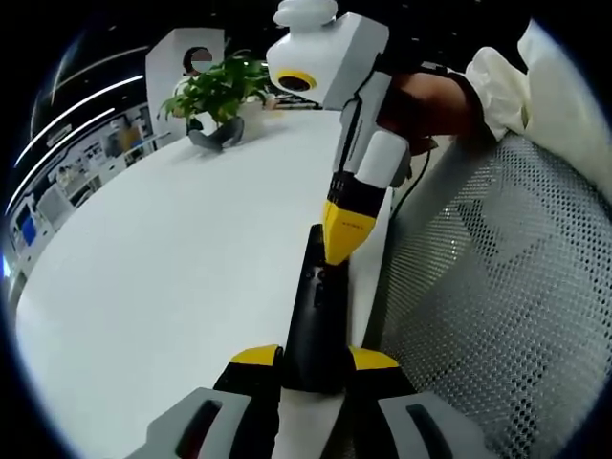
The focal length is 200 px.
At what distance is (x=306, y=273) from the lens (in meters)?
0.154

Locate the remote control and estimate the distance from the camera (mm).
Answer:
(316, 320), 126 mm

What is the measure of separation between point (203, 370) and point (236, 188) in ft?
0.878

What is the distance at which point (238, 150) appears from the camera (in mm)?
467

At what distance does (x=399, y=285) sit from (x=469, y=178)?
4.34 inches

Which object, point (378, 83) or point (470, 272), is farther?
point (470, 272)

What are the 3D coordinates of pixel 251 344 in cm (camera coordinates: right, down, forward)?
(-4.7, 7.2, 12.9)

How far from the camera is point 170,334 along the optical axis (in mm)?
126

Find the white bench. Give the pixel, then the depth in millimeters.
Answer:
(172, 277), 170 millimeters

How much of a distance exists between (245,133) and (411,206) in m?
0.560

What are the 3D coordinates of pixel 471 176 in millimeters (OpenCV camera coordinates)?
(125, -55, 120)

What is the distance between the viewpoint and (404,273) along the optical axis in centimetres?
16.2

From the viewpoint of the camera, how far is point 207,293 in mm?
160

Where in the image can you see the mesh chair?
(497,316)

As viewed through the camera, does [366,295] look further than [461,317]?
Yes

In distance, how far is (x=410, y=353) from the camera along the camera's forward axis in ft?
0.373

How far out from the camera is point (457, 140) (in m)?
0.142

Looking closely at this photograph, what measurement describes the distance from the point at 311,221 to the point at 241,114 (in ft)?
1.659

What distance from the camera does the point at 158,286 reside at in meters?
0.161

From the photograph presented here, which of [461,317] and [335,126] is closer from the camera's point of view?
[461,317]
